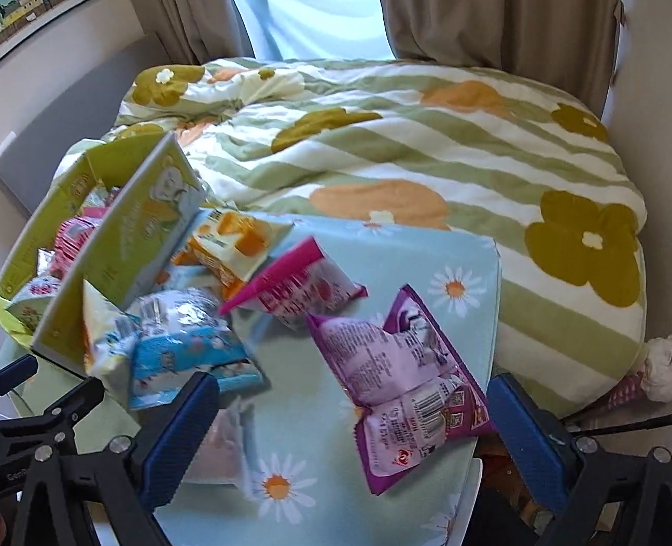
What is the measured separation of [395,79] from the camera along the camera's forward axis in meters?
0.845

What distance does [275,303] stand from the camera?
0.255m

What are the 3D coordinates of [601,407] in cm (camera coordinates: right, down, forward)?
(66.5, 33.3, 53.4)

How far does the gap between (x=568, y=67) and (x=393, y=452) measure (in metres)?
1.427

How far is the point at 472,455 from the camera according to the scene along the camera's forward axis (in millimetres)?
200

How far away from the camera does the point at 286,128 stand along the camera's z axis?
0.826 meters

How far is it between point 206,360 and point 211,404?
150 millimetres

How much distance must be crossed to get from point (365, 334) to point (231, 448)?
0.147 meters

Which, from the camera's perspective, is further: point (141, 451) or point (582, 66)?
point (582, 66)

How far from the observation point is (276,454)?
0.232m

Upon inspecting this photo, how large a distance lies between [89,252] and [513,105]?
1.001m

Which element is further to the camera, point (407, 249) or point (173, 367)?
point (407, 249)

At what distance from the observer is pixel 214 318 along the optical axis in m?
0.269

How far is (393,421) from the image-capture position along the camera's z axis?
0.165 meters

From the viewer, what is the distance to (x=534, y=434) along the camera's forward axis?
0.069 m

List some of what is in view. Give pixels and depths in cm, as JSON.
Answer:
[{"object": "pink-topped small packet", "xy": [298, 284], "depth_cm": 25.3}]

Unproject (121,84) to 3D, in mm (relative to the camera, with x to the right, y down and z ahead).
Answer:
(-1035, -908, 1056)

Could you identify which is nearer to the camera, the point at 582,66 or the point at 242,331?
the point at 242,331
